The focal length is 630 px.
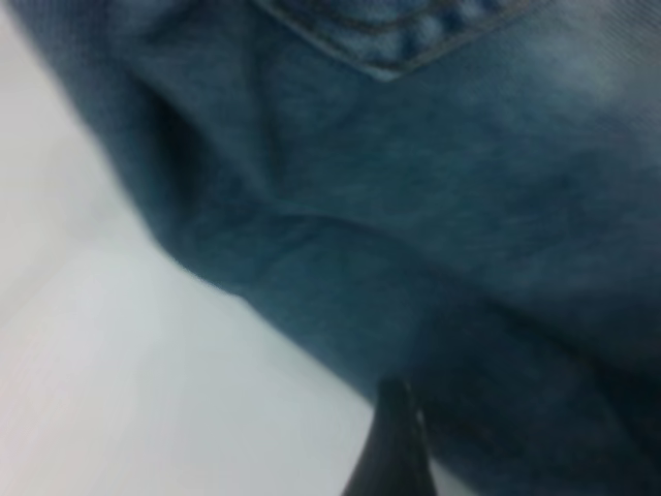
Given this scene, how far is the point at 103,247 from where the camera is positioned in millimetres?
185

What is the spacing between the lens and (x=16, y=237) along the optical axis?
0.191 meters

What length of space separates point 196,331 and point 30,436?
2.17 inches

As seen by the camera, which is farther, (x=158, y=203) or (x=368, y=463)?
(x=158, y=203)

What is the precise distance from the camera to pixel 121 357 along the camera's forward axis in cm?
17.7

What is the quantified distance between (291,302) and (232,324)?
0.092 ft

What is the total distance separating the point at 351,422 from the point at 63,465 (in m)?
0.081

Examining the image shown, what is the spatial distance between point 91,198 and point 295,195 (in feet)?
0.235

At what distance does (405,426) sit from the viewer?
0.342 feet

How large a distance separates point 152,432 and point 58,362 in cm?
3.5

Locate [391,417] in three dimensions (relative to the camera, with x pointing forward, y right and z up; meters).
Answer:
(0.107, 0.011, -0.028)

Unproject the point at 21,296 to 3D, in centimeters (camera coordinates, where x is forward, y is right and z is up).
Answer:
(18.7, -8.9, -1.3)

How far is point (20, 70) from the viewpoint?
7.95 inches

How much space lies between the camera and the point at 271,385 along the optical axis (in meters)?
0.168

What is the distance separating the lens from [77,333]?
0.181 m

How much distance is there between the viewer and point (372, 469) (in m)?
0.091

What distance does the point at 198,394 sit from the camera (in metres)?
0.171

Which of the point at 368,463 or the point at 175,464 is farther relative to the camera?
the point at 175,464

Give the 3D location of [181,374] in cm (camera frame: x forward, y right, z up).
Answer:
(17.3, -3.9, -3.3)
